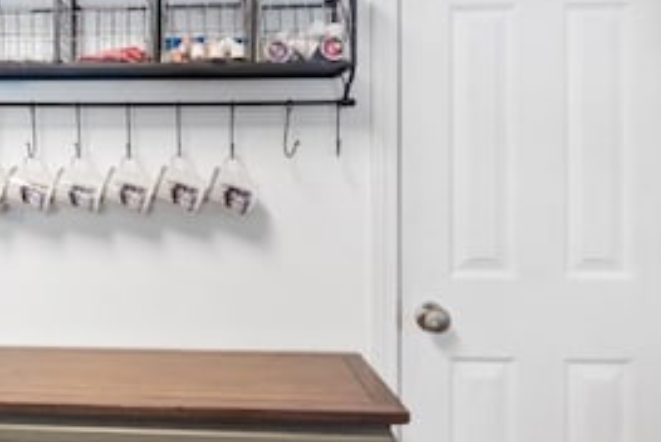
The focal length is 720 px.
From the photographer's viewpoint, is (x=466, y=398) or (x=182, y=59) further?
(x=466, y=398)

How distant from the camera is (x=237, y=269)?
1.71m

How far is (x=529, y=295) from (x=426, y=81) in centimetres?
55

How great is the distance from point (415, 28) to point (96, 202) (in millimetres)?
841

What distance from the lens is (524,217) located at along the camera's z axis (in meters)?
1.81

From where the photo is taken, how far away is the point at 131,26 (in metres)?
1.65

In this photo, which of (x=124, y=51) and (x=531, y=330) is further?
(x=531, y=330)

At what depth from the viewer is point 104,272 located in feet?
5.48

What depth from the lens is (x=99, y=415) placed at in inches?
49.0

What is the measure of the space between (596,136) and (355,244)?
0.60 m

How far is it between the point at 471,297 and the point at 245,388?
64 cm

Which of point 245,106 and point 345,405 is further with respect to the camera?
point 245,106

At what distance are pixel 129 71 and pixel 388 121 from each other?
611 millimetres

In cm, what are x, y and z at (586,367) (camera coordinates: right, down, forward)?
(56, 34, 184)

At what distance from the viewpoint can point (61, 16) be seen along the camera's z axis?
4.91 ft

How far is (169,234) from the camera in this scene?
1.69 m

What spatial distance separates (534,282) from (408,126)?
460 mm

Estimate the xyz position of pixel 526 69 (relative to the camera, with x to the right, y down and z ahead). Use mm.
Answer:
(430, -354, 1788)

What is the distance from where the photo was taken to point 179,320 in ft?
5.56

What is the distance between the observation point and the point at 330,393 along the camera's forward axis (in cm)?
140

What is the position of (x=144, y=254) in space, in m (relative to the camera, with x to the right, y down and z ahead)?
(-0.45, 0.08, 1.68)
